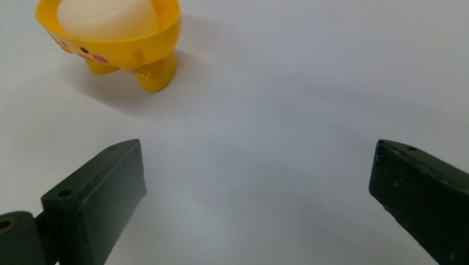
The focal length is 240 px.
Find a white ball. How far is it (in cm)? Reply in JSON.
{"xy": [96, 19], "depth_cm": 15.7}
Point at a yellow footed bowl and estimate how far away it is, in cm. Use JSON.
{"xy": [142, 54], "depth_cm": 16.2}
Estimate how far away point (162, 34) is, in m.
0.155
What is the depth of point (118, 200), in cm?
7.6
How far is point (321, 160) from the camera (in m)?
0.151
